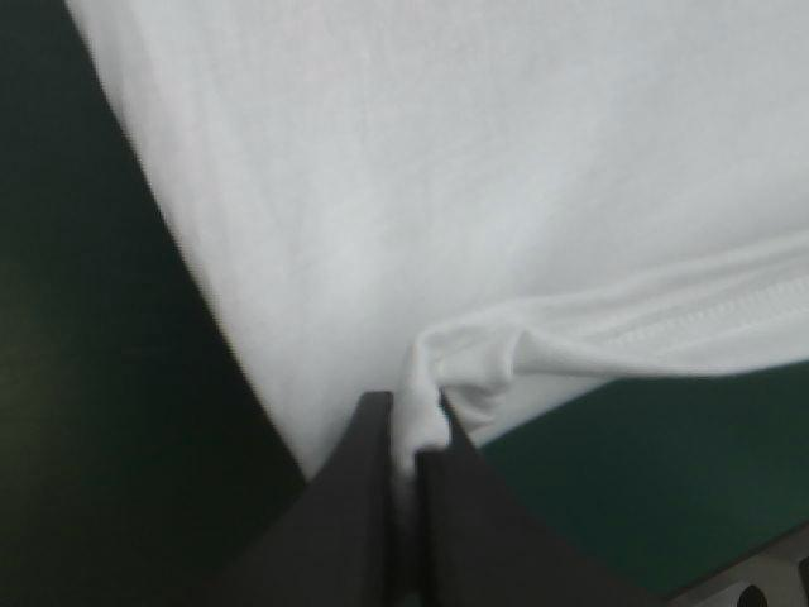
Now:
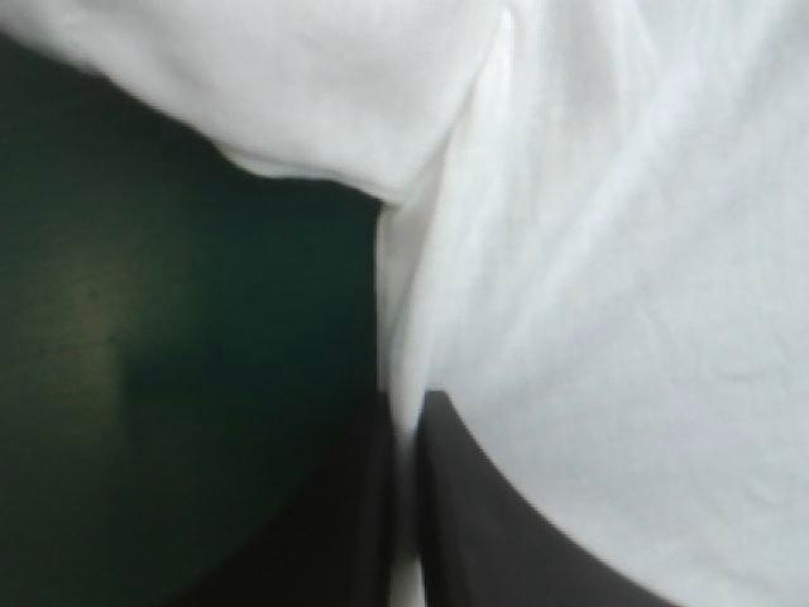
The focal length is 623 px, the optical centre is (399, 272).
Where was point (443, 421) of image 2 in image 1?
on the gripper
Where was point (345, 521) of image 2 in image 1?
on the gripper
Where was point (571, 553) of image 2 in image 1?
on the gripper
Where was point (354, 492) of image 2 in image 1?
on the gripper
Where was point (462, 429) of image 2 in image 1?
on the gripper
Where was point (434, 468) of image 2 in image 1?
on the gripper
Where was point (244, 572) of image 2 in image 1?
on the gripper
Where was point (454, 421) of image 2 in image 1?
on the gripper
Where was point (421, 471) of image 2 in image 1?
on the gripper
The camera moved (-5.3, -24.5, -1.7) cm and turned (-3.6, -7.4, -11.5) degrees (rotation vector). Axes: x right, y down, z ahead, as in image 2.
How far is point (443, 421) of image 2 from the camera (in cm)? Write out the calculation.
In image 1: it moves with the camera, so can't triangulate
Estimated depth ≈ 10.2 cm
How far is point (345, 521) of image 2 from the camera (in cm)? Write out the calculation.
In image 1: it moves with the camera, so can't triangulate
Estimated depth ≈ 7.5 cm
